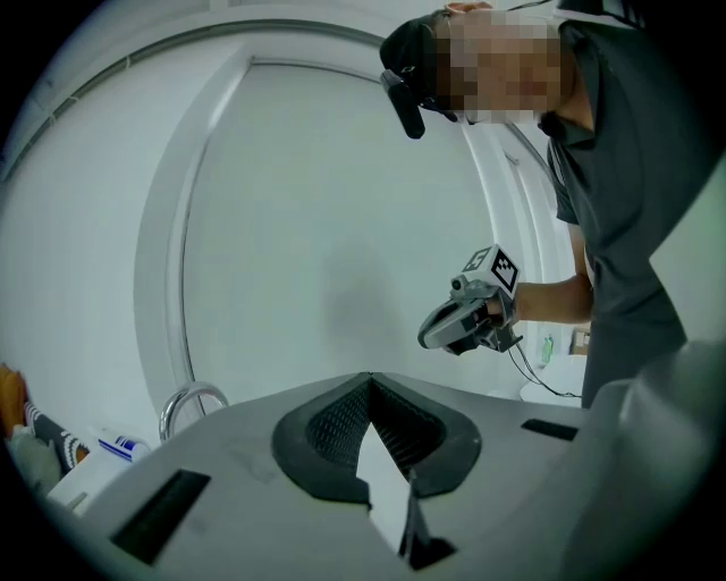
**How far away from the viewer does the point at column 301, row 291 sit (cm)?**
approximately 53.1 cm

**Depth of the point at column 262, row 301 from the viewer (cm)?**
approximately 48.9 cm

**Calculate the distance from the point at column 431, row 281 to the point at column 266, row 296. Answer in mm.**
approximately 637 mm

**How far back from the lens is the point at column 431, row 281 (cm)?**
approximately 70.9 cm

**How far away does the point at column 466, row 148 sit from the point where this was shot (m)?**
approximately 0.894 m

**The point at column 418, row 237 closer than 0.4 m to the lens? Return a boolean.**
false

